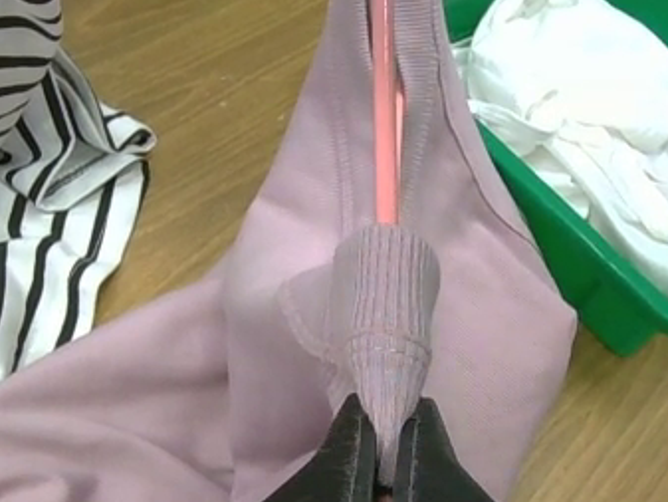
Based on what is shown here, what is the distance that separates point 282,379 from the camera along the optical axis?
19.5 cm

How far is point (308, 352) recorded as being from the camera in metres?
0.17

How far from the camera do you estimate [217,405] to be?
13.22 inches

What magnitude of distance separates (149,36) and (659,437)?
1.201 ft

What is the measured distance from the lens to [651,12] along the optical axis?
0.58m

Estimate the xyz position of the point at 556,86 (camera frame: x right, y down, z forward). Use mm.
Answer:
(127, -94, 440)

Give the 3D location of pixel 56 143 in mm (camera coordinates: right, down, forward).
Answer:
(-129, -49, 387)

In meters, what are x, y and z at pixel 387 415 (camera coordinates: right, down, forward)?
(0.009, 0.027, 0.126)

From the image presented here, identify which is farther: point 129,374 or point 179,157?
point 179,157

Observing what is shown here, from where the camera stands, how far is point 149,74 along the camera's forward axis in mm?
465

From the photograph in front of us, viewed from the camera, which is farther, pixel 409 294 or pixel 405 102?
pixel 405 102

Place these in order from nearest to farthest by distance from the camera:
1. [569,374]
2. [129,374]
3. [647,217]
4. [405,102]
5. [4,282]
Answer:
[405,102], [129,374], [4,282], [569,374], [647,217]

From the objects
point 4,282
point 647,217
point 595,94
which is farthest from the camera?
point 595,94

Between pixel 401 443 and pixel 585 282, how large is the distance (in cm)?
29.2

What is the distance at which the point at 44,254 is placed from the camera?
36.8 centimetres

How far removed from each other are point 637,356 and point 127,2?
363mm

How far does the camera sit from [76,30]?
475 mm

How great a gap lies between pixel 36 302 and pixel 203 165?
0.381ft

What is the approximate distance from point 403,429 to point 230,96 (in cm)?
36.8

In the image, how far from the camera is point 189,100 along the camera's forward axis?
45.8 centimetres

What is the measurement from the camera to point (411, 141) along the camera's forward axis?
16.4 centimetres

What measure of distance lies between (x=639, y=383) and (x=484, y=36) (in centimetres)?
22.9

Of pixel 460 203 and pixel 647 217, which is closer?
pixel 460 203
